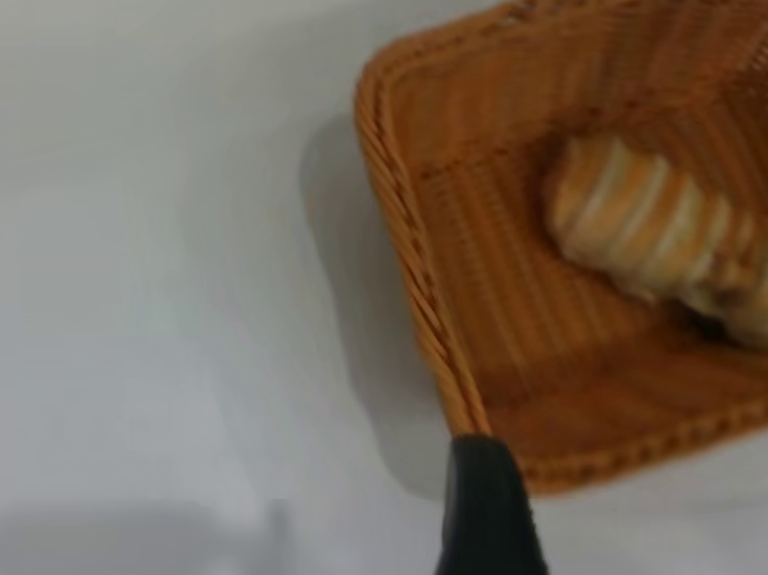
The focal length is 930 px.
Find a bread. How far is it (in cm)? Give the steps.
Pixel: (663, 234)
Endpoints: (651, 302), (715, 187)
Size in the image = √((715 − 651)² + (302 − 187)²) = 132 px
True size ≈ 6.1 cm
Depth = focal length × true size / size in the image = 930 × 6.1 / 132 = 43.0 cm
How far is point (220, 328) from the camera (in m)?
0.442
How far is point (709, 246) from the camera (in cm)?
42.8
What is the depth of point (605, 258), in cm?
43.9
